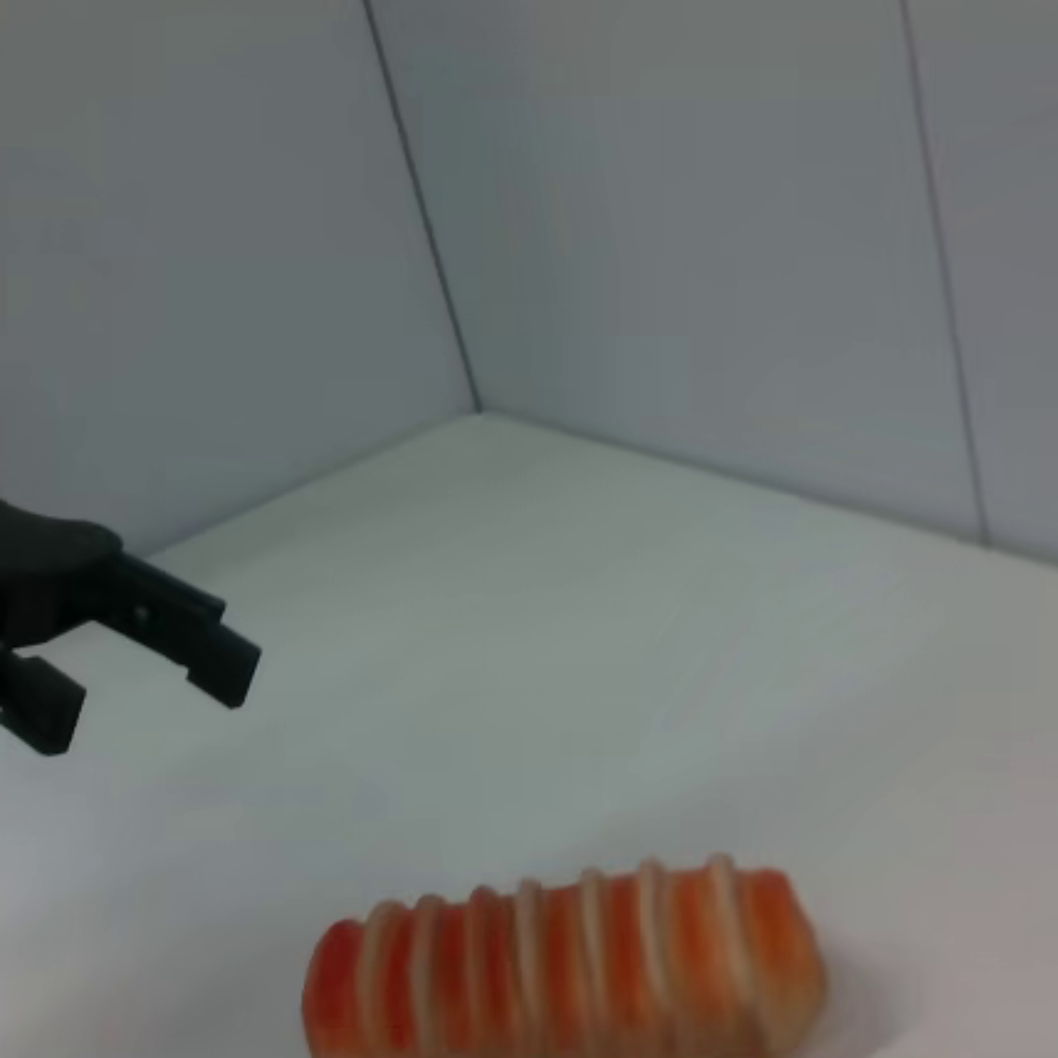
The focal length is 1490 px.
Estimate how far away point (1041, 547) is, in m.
0.60
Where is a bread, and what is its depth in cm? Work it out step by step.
Location: (564, 977)
Endpoints: (305, 1025), (818, 947)
Size in the image = sqrt((818 - 305)^2 + (1025 - 947)^2) = 519 px
Actual size ≈ 14.3 cm
Distance = focal length * actual size / size in the image = 1490 * 14.3 / 519 = 41.1 cm
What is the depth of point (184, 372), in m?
0.90
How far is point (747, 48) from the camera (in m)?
0.62
